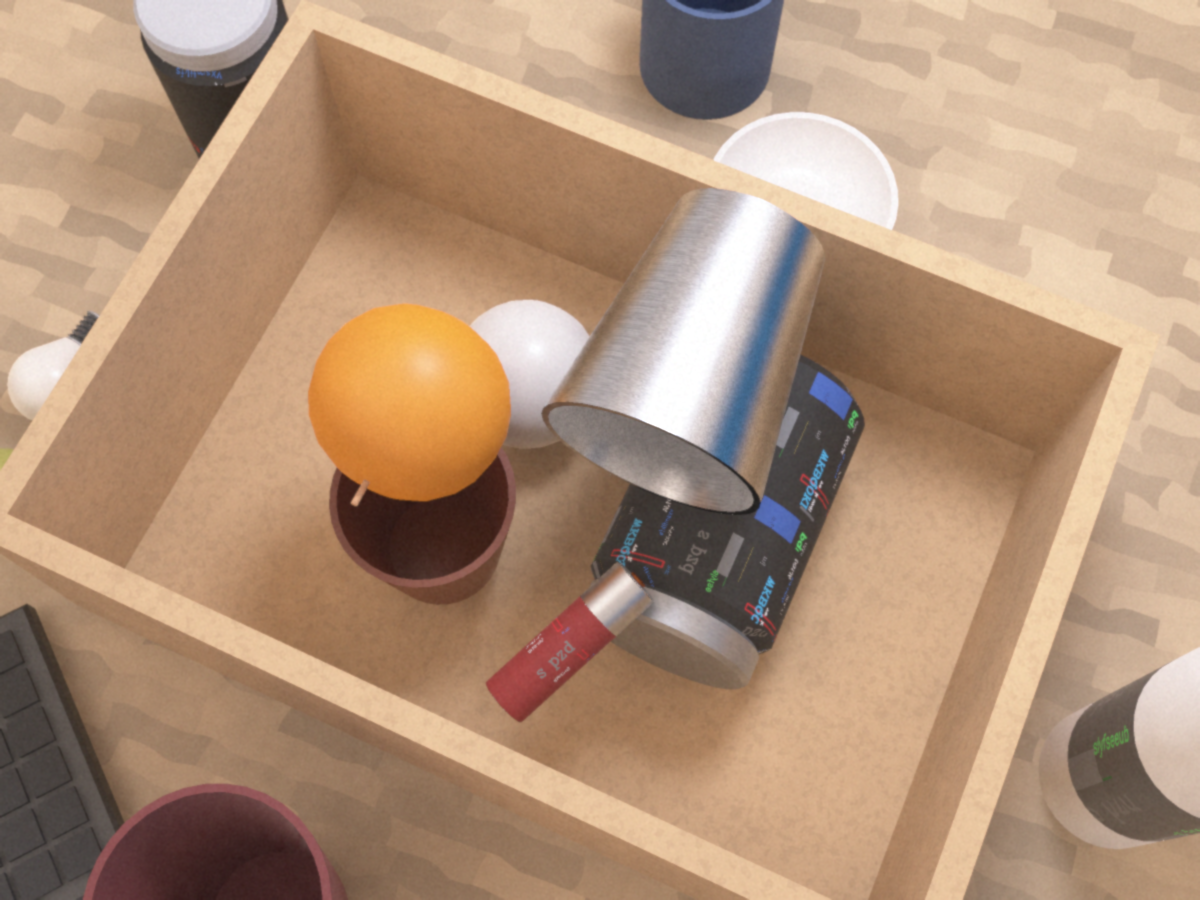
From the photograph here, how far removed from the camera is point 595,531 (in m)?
0.638

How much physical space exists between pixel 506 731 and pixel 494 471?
0.378 ft

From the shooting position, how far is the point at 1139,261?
0.688 meters

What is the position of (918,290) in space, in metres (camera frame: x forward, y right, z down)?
(0.568, 0.130, -0.065)

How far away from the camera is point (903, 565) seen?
24.88 inches

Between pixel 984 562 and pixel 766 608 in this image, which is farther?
pixel 984 562

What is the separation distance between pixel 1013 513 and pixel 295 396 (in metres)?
0.338

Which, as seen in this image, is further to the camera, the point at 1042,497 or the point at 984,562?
the point at 984,562

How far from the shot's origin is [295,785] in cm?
60.2

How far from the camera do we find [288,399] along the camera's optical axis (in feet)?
2.165

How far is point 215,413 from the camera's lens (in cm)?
65.6

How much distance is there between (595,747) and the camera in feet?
1.982

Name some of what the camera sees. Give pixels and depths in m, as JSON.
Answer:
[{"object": "cup", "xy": [696, 355], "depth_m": 0.489}]

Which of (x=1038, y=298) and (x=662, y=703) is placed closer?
(x=1038, y=298)

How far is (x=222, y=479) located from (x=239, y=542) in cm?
3.2

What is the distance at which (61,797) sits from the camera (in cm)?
58.3

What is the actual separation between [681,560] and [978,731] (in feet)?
0.419

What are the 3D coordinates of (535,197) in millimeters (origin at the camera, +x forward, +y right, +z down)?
(641, -30, -116)
